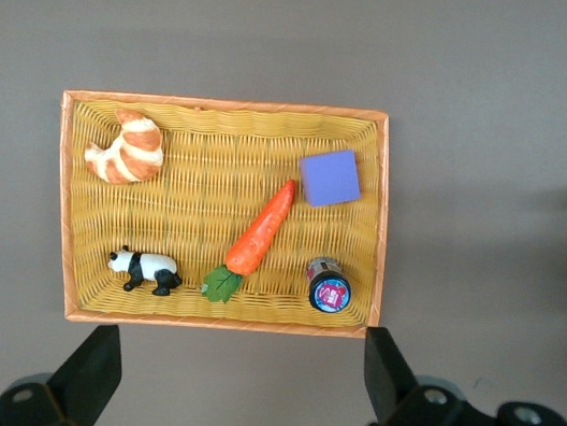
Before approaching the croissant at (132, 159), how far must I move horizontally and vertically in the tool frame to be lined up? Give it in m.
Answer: left by 0.158 meters, up by 0.073 meters
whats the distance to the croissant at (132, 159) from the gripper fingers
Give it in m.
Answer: 0.396 meters
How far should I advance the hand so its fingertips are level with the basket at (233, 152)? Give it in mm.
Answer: 406 millimeters
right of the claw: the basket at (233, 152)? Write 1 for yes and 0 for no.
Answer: 0
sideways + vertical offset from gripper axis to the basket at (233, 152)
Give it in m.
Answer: left by 0.038 meters, up by 0.083 meters
